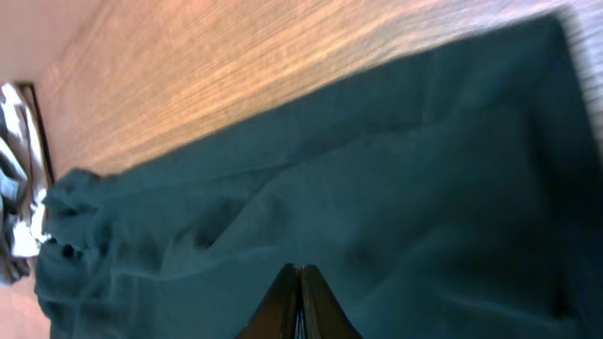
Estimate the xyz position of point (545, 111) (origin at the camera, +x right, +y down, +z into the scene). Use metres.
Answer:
(0.091, -0.021, 0.112)

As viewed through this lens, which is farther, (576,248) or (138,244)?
(138,244)

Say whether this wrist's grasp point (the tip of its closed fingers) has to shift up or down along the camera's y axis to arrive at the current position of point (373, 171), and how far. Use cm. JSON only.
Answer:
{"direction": "up", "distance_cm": 3.3}

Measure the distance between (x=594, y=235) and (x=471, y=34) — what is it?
8.7cm

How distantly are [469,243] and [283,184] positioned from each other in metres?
0.099

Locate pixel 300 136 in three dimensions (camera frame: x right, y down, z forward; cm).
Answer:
(0.1, -1.9, 17.9)

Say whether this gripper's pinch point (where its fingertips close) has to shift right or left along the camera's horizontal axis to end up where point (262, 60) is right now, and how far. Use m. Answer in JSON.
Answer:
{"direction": "left", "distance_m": 0.023}

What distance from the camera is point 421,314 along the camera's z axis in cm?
14.2

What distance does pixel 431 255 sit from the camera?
0.138m

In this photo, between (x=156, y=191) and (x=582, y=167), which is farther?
(x=156, y=191)

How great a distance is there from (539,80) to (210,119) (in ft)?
0.635

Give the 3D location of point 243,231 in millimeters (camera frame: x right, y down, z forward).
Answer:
(-35, 40, 196)

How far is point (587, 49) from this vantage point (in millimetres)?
105

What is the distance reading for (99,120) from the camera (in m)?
0.350

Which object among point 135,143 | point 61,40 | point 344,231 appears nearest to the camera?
point 344,231

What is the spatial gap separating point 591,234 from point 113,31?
0.399 m

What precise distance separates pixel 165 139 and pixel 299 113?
147 millimetres

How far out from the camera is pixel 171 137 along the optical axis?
0.261 meters

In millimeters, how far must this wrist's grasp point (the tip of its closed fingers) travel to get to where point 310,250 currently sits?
83

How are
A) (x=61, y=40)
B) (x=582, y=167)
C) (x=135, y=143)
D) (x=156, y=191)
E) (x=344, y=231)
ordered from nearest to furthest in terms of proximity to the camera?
(x=582, y=167)
(x=344, y=231)
(x=156, y=191)
(x=135, y=143)
(x=61, y=40)

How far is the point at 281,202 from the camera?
18.2 centimetres

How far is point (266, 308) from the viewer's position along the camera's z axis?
6.4 cm

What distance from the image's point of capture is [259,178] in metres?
0.200

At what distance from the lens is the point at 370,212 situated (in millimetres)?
152

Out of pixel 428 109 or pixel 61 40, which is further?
pixel 61 40

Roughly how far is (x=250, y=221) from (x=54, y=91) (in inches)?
17.15

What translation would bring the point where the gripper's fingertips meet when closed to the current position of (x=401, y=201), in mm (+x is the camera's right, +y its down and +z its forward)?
(48, -20, 48)
